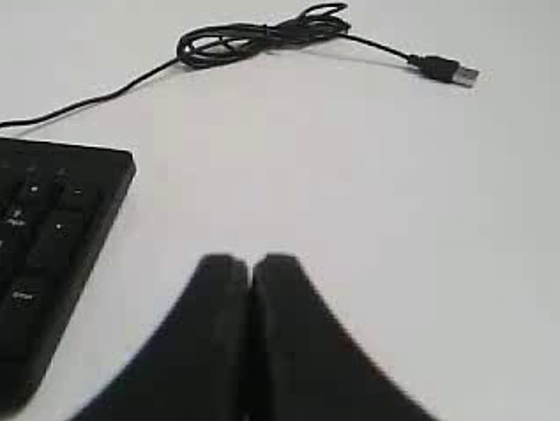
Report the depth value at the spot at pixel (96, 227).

It's about 352 mm away.

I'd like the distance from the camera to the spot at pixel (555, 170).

I'd estimate 423 mm.

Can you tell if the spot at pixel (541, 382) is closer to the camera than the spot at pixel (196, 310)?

no

